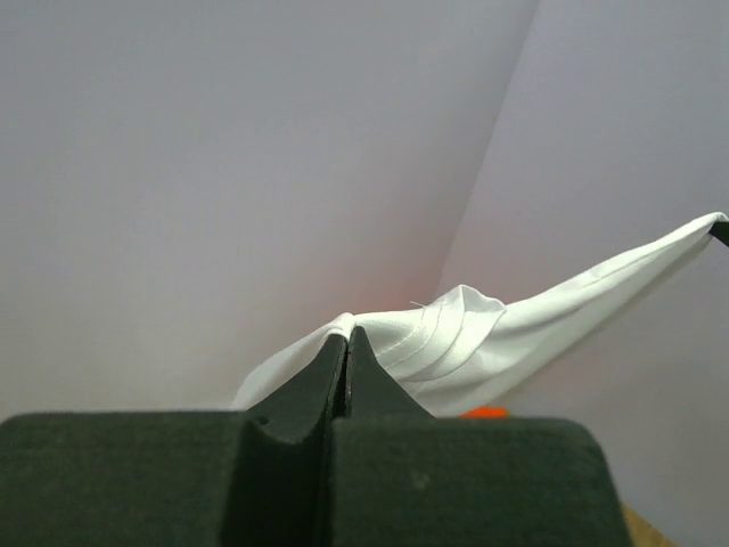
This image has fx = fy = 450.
proximity winner the point at (644,172) vs the point at (541,140): The point at (644,172).
proximity winner the point at (535,517) vs the point at (412,154): The point at (535,517).
proximity winner the point at (628,456) vs the point at (22,300): The point at (22,300).
the point at (140,41) camera range: 428 mm.
the point at (535,517) / the point at (412,154) distance: 798 mm.
est. distance the point at (628,456) to the point at (541,140): 616 mm.
line length the point at (140,41) to the point at (22,300): 296 mm.
